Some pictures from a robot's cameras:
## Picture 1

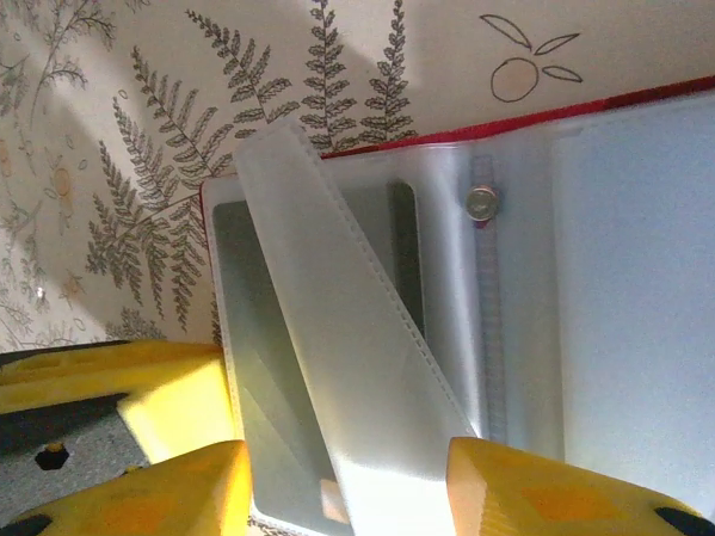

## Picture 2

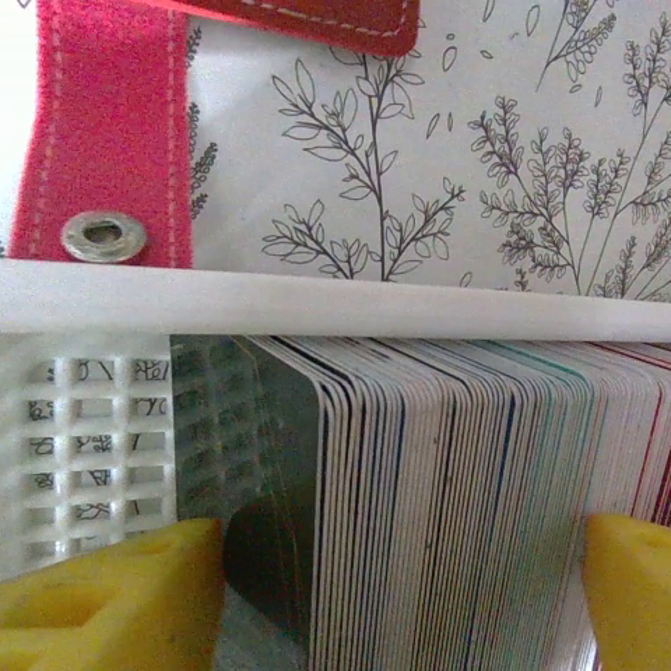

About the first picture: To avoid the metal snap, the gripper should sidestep left.
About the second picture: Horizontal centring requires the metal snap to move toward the right.
